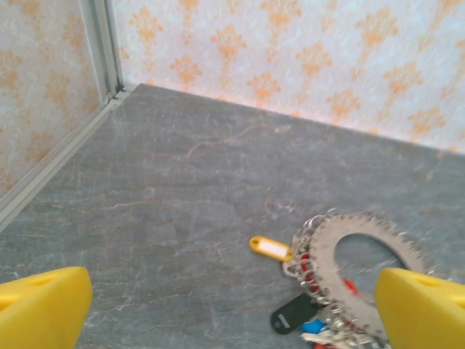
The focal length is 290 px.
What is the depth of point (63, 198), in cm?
33.3
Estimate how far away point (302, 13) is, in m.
0.419
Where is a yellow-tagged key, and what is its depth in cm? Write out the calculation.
Position in the image: (262, 245)
Edges: (250, 240), (292, 256)
Apparent span = sqrt((292 - 250)^2 + (256 - 240)^2) = 45 px
Real span: about 4.9 cm
Distance = focal length * real span / apparent span = 290 * 4.9 / 45 = 31.6 cm
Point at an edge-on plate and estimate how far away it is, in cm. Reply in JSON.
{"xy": [338, 227], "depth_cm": 34.2}
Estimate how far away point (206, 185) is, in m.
0.372
